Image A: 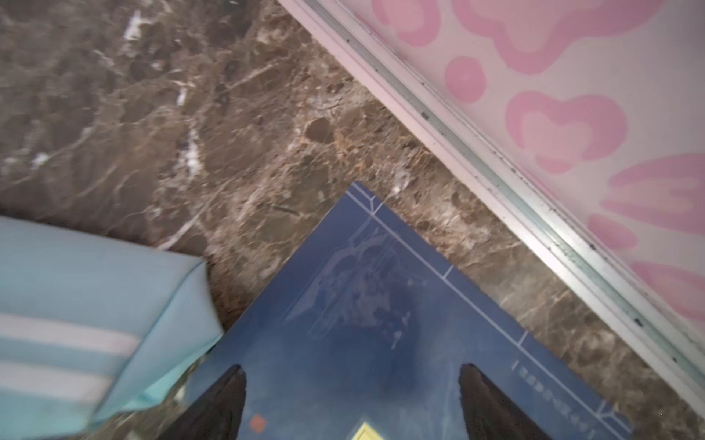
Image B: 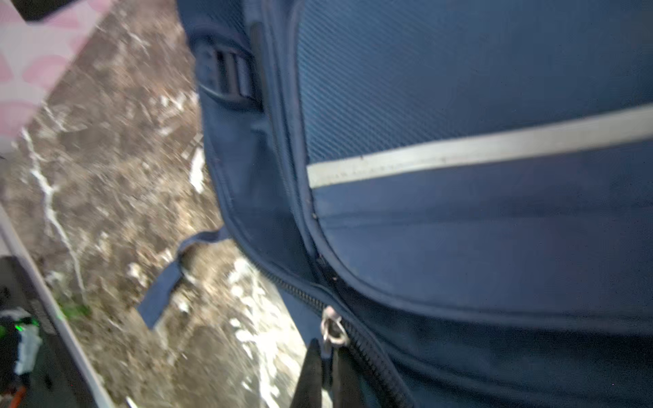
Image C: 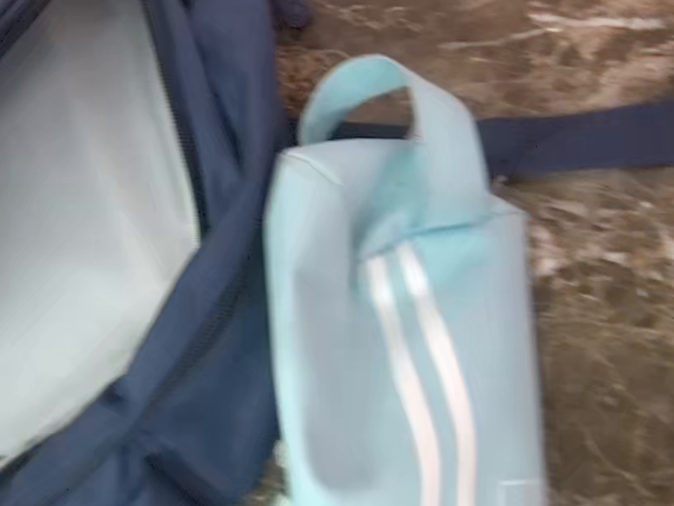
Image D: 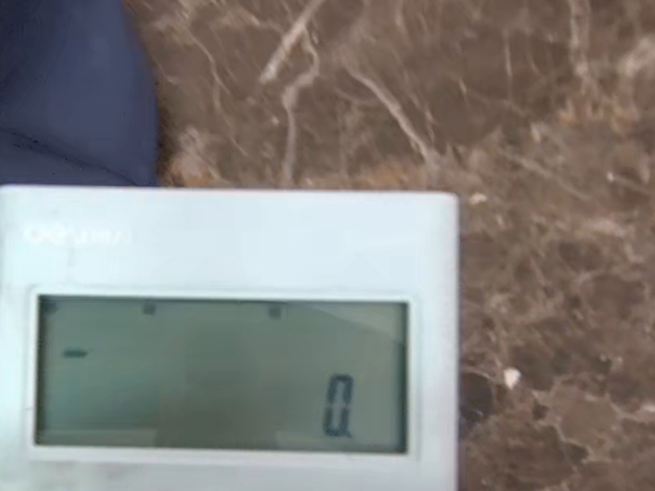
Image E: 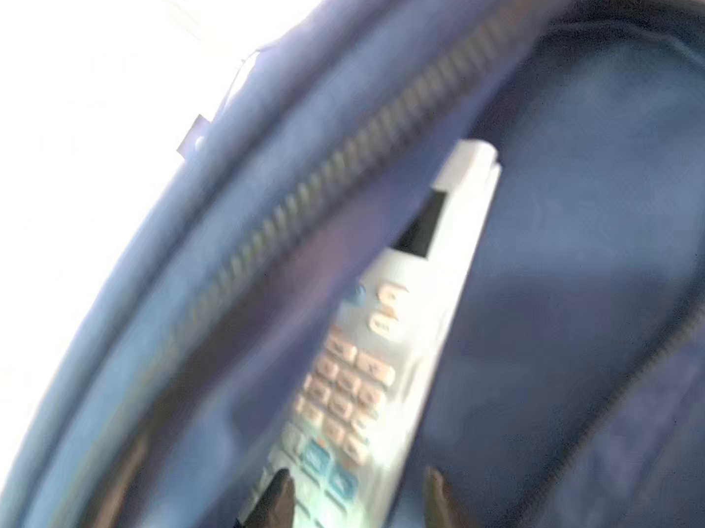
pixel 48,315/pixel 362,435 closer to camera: pixel 362,435
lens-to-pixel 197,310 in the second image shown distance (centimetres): 18.3
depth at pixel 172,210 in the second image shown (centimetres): 21.0
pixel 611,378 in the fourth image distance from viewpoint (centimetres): 17.1
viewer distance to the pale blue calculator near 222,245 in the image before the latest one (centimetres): 8.6
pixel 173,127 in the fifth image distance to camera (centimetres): 58.6
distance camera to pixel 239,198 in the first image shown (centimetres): 14.8
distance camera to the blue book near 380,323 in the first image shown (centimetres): 13.8
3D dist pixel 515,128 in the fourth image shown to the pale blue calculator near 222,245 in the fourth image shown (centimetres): 12.7
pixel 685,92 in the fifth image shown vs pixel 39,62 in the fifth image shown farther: pixel 39,62 in the fifth image shown
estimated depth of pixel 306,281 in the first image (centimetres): 14.2
